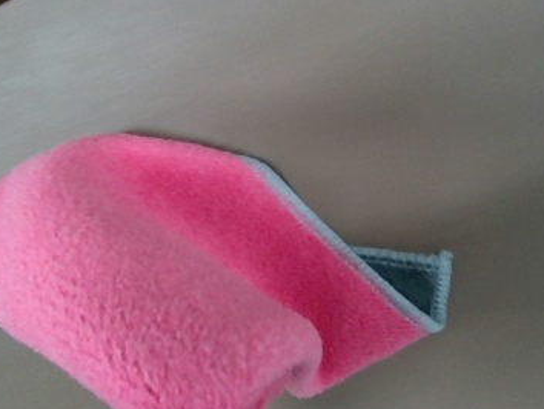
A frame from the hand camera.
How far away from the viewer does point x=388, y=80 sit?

~0.218 metres

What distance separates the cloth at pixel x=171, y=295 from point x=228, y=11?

~0.121 metres

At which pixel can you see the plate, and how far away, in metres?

This image doesn't seem to have a plate in it.

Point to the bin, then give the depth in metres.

I can't find the bin in this picture.

